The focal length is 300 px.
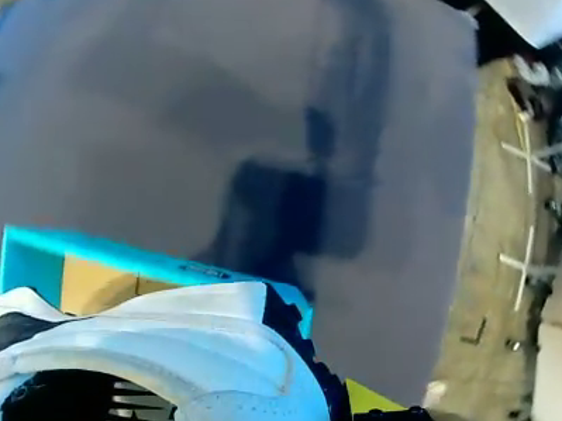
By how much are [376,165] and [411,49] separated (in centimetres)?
25.0

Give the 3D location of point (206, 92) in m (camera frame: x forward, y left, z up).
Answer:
(0.416, 0.115, 0.181)

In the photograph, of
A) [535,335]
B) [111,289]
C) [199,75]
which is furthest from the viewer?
[535,335]

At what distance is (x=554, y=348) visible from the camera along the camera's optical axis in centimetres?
89.9

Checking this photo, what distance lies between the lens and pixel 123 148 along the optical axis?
40.1 centimetres

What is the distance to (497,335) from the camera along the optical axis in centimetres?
112.3

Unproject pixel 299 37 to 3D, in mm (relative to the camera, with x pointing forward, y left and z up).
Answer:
(436, -20, 291)

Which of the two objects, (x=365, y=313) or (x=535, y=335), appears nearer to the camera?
(x=365, y=313)

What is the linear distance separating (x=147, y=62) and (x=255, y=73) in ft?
0.630

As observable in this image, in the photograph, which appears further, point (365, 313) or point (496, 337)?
point (496, 337)

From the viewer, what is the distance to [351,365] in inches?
14.33

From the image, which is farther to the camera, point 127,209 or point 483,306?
point 483,306

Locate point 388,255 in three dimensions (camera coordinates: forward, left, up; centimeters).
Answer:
(38.8, -14.7, -6.0)

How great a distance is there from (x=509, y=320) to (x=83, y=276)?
5.662 feet

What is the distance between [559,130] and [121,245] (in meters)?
2.182

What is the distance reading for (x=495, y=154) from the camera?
1270mm

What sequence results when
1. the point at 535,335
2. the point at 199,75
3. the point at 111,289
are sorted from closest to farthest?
1. the point at 111,289
2. the point at 199,75
3. the point at 535,335

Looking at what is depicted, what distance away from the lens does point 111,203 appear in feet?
1.277

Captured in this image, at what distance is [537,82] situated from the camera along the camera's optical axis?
4.251 ft

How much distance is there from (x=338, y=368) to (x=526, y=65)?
2.218 meters

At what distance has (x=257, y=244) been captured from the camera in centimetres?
38.5

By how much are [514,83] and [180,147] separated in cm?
191.0

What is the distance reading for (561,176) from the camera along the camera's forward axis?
127.3 centimetres
